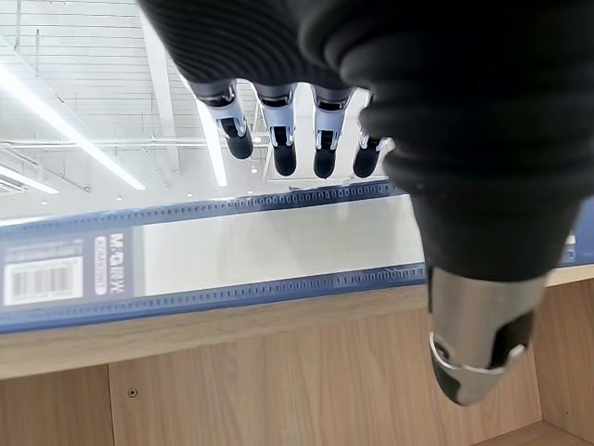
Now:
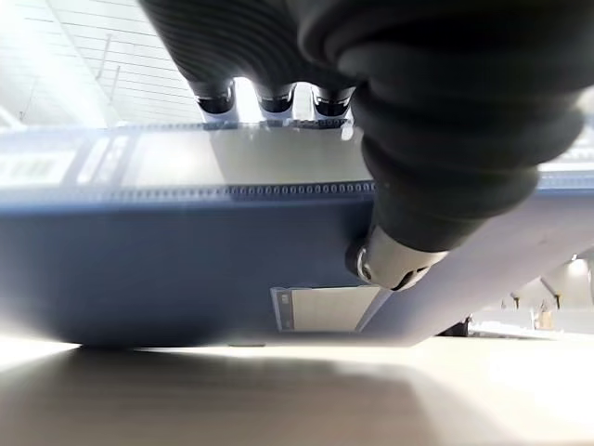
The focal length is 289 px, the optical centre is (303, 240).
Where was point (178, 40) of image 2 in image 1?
on the gripper
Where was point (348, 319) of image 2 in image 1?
hidden
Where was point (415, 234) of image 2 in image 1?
on the gripper
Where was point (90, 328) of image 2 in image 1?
hidden
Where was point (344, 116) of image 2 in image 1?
hidden
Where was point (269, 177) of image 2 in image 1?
moved
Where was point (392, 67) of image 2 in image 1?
on the gripper
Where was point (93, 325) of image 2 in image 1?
hidden
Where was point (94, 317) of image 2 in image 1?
hidden
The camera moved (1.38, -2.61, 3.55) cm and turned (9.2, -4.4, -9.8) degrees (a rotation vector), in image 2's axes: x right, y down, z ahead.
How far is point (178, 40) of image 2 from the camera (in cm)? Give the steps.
Match in image 1: it moves with the camera, so can't triangulate
Depth by eye ≈ 6.7 cm
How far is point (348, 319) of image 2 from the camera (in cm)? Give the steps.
Match in image 1: hidden, so can't triangulate
Depth by eye ≈ 19.2 cm
